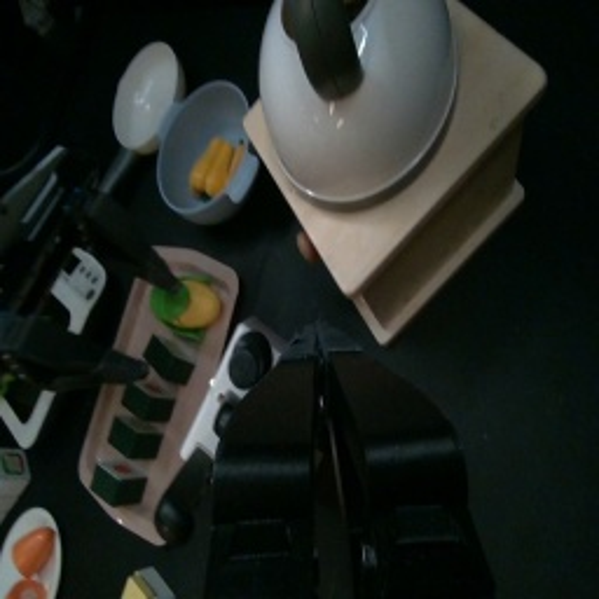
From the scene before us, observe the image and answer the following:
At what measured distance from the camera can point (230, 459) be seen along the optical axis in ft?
0.240

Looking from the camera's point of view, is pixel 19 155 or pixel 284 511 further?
pixel 19 155

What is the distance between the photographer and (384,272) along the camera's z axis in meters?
0.242

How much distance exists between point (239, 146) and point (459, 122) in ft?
0.864

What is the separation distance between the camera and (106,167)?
576 millimetres

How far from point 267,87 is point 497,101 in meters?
0.131

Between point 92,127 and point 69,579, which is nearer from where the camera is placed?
point 69,579

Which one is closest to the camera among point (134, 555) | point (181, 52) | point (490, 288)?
point (490, 288)

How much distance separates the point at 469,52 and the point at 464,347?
163 mm

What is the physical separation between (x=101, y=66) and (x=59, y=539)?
590 mm

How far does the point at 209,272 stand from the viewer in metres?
0.410

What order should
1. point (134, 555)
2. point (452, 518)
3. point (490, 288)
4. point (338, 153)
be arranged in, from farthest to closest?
point (134, 555), point (490, 288), point (338, 153), point (452, 518)

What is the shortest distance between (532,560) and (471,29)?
0.861ft

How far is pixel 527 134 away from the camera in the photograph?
1.030ft

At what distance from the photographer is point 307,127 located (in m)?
0.204

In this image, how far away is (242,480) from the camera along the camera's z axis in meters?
0.072

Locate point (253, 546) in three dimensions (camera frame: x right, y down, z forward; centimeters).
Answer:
(-0.9, 3.5, 6.9)

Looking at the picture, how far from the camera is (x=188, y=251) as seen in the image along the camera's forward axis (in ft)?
1.417

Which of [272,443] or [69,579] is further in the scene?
[69,579]

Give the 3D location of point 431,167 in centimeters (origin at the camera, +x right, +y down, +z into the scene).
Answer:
(7.6, -5.7, 21.4)

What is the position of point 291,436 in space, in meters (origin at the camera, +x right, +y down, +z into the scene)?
(-0.002, 0.022, 0.078)

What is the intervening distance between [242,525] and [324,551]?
26.5 cm

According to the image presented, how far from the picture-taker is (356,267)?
0.223 meters
